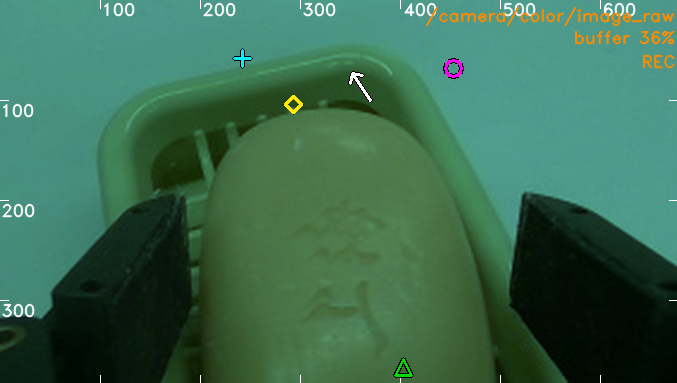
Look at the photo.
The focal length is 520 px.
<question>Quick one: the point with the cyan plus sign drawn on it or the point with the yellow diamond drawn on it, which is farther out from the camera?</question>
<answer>point with the cyan plus sign drawn on it</answer>
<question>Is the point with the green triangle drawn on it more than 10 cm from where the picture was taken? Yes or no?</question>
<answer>no</answer>
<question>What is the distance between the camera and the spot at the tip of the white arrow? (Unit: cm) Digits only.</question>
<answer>14.2</answer>
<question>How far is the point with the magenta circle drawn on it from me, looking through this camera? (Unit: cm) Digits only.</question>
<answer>18.2</answer>
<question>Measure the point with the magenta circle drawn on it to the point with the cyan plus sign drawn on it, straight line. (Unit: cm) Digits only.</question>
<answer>7.2</answer>
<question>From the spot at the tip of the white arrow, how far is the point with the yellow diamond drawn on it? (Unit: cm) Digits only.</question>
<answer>1.8</answer>
